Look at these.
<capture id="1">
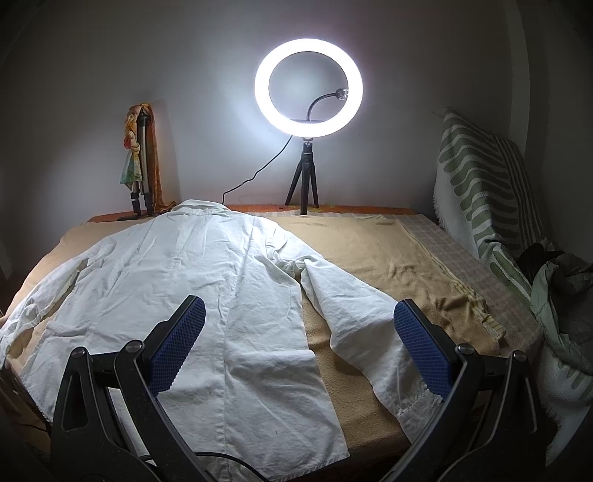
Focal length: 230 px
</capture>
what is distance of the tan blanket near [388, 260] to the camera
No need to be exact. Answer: about 44 cm
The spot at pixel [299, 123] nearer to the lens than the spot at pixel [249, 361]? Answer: no
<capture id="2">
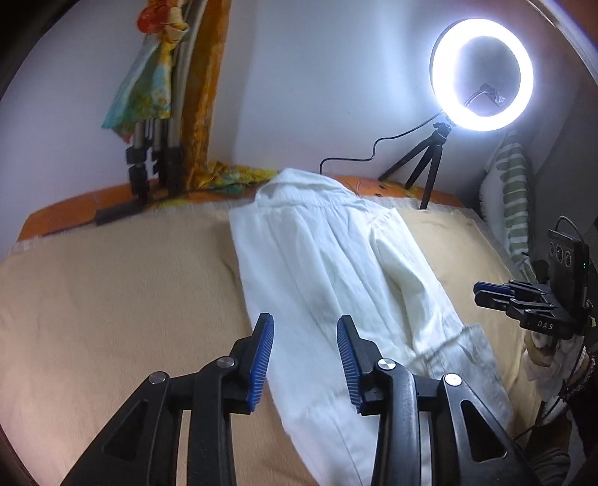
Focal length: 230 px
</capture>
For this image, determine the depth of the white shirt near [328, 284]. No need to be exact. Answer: about 20 cm
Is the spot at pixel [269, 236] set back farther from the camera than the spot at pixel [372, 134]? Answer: no
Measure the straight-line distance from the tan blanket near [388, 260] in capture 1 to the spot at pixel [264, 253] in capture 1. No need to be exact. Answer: about 25 cm
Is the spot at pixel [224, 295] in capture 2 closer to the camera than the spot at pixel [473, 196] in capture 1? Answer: yes
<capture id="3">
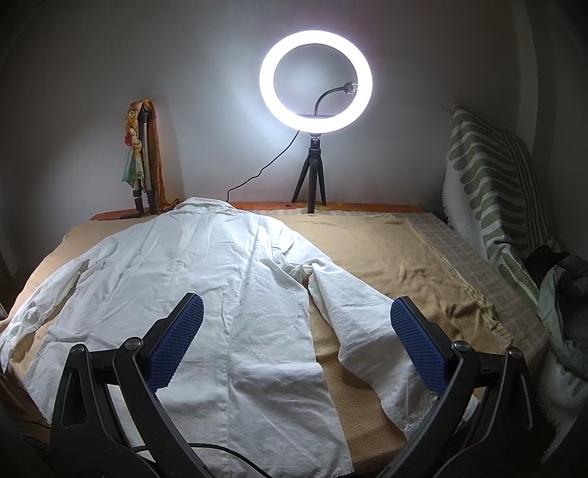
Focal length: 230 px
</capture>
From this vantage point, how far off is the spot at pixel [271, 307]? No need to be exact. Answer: about 30 cm
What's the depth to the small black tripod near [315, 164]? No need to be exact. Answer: about 56 cm
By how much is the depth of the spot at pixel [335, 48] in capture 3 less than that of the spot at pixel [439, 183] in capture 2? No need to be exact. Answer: 23 cm
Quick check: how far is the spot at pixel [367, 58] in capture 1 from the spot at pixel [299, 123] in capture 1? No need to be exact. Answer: about 32 cm
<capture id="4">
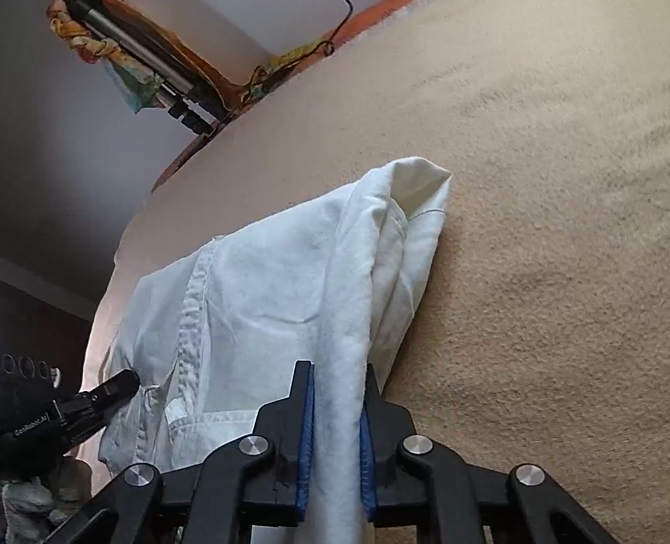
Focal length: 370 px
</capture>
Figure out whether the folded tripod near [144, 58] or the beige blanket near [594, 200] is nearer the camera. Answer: the beige blanket
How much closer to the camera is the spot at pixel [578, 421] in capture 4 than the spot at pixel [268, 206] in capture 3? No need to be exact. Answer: 53 cm
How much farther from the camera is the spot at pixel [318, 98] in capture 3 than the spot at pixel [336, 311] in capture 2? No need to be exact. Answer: 30 cm
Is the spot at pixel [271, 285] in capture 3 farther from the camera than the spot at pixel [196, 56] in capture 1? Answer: no
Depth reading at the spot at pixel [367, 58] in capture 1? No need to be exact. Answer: about 51 cm
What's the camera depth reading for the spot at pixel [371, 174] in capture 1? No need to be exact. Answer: about 70 cm
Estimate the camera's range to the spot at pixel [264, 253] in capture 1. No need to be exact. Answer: about 42 cm
